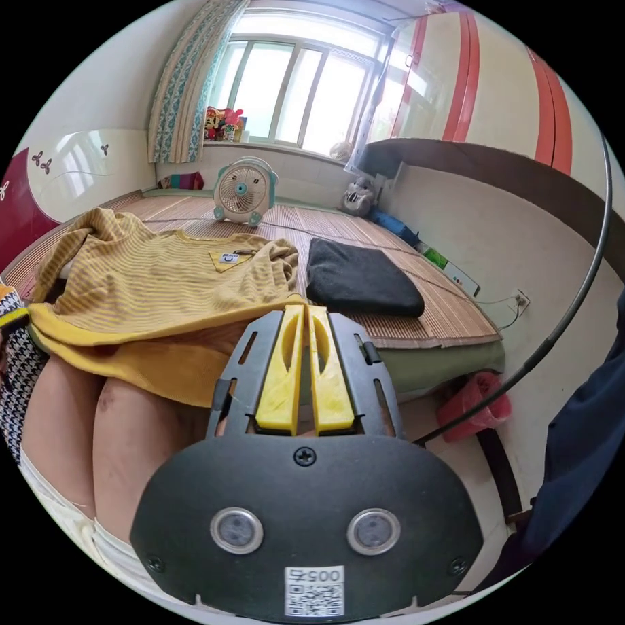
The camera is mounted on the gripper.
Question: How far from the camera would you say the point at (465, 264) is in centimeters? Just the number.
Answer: 108.8

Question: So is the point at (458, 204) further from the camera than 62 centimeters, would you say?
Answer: yes

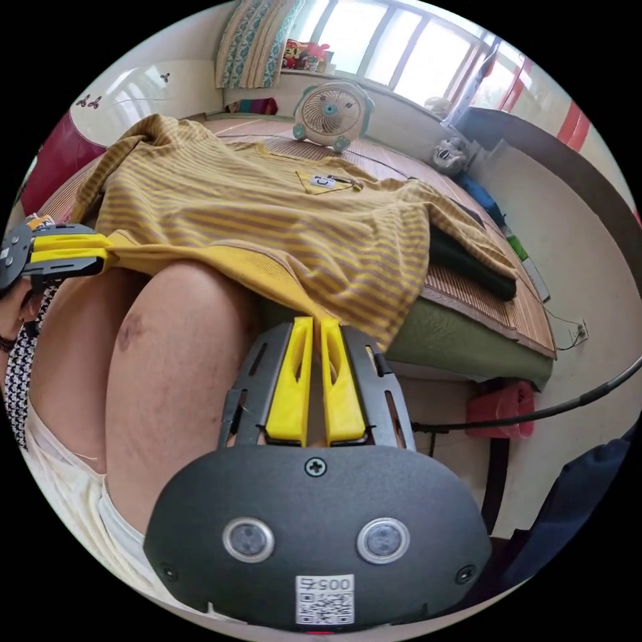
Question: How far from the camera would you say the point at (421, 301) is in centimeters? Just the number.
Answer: 30.4

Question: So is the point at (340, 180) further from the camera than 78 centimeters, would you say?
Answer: no

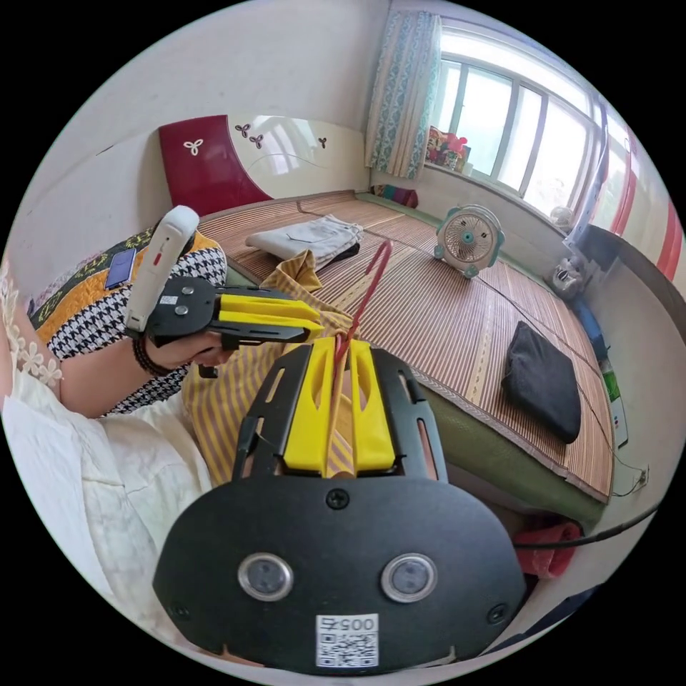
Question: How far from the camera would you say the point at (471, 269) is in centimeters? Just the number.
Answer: 82.4

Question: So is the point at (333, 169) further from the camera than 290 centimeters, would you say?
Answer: no

